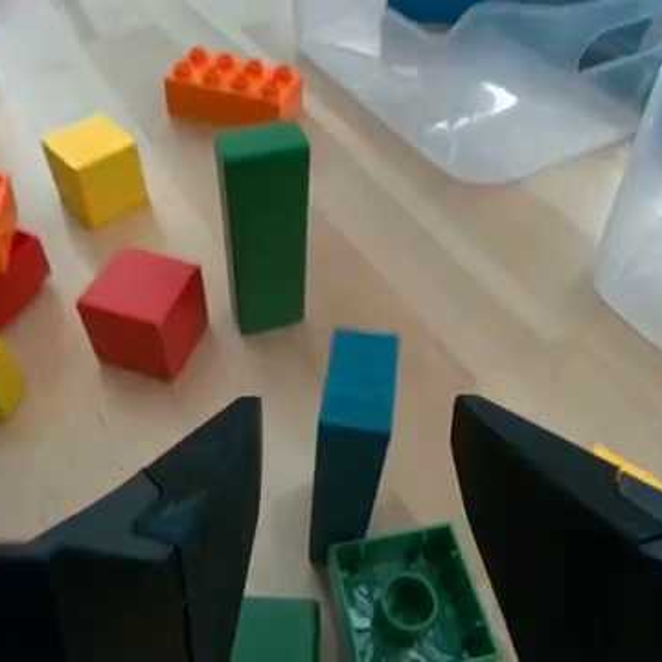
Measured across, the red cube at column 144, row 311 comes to 0.043m.
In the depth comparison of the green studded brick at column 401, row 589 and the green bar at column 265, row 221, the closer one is the green studded brick.
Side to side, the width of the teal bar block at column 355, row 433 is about 0.013m.
